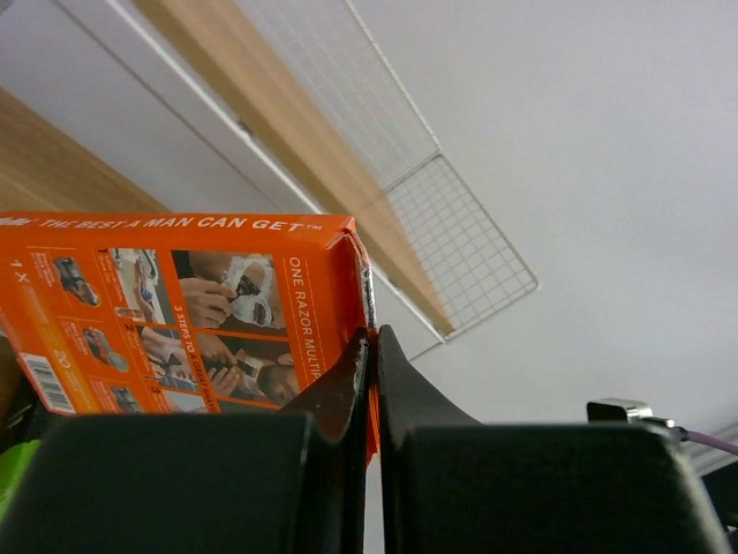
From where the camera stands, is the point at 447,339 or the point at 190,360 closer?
the point at 190,360

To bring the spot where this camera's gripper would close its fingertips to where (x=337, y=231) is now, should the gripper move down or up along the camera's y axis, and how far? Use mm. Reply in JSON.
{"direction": "up", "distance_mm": 33}

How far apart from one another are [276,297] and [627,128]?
473 mm

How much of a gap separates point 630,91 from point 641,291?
0.892 ft

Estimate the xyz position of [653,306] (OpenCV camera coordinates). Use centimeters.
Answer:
(38.1, 3.8, 61.6)

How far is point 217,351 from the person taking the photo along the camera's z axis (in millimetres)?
160

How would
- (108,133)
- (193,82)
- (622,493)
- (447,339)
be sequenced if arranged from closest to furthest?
(622,493)
(193,82)
(447,339)
(108,133)

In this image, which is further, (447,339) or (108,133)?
(108,133)

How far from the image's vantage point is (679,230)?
550 mm

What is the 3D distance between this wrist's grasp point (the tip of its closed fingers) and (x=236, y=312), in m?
0.045

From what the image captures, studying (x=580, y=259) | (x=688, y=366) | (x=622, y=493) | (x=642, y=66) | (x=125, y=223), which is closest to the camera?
(x=622, y=493)

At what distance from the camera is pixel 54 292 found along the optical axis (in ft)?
0.530

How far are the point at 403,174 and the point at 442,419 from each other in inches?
15.95

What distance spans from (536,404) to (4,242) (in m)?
0.692

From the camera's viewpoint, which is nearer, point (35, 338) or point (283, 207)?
point (35, 338)

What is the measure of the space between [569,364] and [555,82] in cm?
40.0

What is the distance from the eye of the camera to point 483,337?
0.612 m

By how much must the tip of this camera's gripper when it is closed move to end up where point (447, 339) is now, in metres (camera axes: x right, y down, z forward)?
(0.054, 0.026, 0.180)

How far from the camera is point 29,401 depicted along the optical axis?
0.407 m

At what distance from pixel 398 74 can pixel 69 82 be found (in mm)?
265

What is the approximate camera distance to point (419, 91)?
42.5cm

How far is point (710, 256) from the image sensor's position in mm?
578

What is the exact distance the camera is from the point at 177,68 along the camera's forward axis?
17.0 cm

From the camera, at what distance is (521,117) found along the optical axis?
0.453 meters

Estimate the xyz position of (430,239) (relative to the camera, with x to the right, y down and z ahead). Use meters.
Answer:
(0.049, -0.035, 0.399)

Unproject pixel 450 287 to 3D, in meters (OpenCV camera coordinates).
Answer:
(0.059, 0.007, 0.358)

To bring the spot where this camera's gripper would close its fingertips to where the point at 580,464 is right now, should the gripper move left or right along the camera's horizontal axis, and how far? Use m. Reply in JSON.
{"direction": "right", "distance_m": 0.016}
